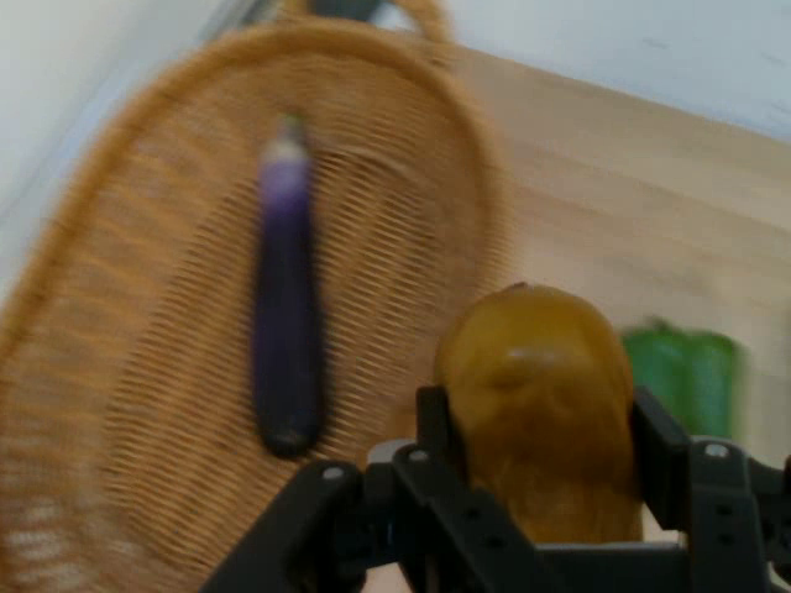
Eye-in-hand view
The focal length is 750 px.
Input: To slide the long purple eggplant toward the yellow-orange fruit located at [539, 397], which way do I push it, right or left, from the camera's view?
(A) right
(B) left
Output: A
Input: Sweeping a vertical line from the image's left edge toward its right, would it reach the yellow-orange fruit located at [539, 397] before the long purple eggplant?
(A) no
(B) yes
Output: A
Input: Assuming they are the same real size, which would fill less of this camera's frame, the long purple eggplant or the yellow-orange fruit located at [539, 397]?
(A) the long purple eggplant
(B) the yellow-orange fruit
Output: A
